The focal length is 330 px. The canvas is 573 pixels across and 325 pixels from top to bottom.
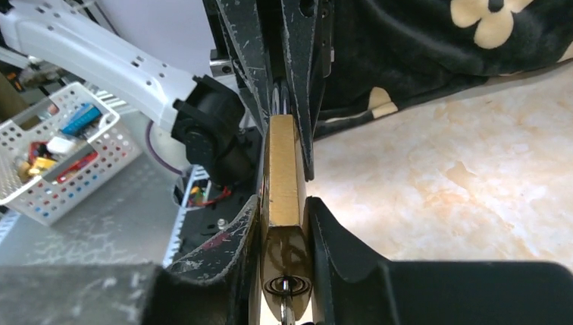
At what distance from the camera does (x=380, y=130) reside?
0.466m

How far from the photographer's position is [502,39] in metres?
0.386

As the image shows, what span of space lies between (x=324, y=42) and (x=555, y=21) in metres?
0.397

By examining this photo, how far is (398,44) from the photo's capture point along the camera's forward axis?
0.408 m

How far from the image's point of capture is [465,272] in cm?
3.3

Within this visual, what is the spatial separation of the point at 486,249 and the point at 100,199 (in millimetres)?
564

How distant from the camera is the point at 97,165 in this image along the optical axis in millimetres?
559

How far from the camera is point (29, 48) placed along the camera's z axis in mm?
353

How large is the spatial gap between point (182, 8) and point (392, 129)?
456 mm

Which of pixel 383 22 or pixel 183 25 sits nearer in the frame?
pixel 383 22

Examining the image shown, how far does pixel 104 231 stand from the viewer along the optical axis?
502mm

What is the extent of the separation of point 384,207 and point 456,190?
0.273ft

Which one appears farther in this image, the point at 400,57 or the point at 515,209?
the point at 400,57

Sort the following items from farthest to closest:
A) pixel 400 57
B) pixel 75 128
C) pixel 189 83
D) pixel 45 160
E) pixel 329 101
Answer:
1. pixel 75 128
2. pixel 45 160
3. pixel 329 101
4. pixel 400 57
5. pixel 189 83

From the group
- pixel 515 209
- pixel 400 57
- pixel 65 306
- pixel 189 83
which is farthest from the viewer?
pixel 400 57

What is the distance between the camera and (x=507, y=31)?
378 millimetres

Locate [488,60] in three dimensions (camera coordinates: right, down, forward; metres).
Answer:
(0.263, -0.133, 0.410)

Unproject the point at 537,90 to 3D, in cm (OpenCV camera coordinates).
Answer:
(33.7, -9.6, 42.0)

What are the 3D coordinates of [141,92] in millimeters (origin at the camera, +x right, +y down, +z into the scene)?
(-160, -78, 368)

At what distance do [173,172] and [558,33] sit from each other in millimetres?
578

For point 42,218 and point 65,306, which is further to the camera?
point 42,218

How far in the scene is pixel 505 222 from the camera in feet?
1.061

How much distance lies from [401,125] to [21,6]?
458 millimetres
